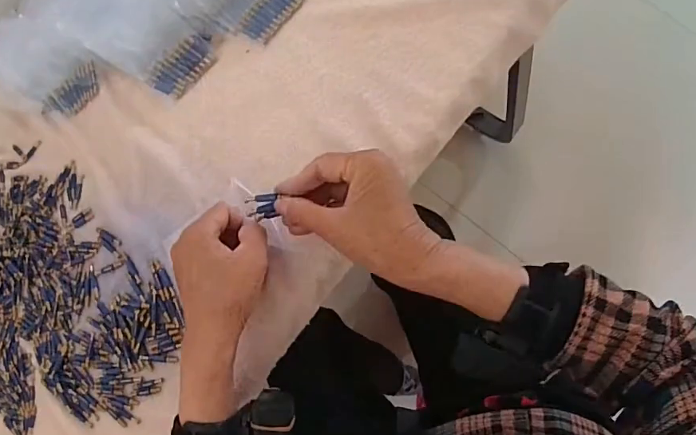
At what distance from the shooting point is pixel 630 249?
95.5cm

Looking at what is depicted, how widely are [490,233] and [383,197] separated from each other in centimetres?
86.7

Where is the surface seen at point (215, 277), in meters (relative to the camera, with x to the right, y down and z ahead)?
(-0.093, 0.042, 0.334)

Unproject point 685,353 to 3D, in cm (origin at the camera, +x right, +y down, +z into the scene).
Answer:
(23.7, 8.7, 27.0)

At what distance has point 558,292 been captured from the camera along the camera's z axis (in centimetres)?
31.2

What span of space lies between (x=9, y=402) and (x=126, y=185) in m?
0.329

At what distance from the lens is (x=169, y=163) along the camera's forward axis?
45.5 cm

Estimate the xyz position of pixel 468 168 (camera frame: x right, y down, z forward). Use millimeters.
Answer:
(292, -120, 1165)

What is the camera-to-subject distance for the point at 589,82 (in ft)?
3.446

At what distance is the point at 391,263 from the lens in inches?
12.65

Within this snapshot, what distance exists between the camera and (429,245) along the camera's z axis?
0.323 metres

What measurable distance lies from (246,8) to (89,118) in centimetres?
22.9

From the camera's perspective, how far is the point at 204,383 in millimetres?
320

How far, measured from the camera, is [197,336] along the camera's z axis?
1.089 feet

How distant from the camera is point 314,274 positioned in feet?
1.304
